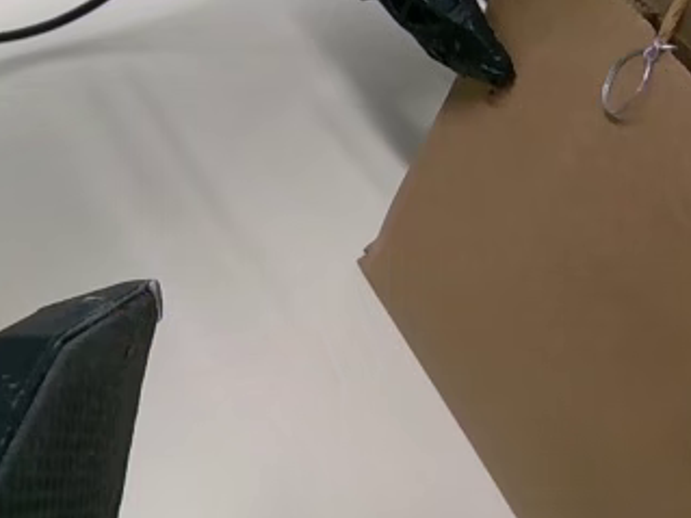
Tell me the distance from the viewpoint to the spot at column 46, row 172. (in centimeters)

~34.8 centimeters.

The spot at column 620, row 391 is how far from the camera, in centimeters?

~22.5 centimeters.

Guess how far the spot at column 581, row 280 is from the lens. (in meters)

~0.229 meters.

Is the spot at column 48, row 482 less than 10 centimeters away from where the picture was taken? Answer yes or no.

Yes.

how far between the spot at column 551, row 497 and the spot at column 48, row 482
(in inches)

~8.4 inches.

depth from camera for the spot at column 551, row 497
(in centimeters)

~25.9 centimeters.

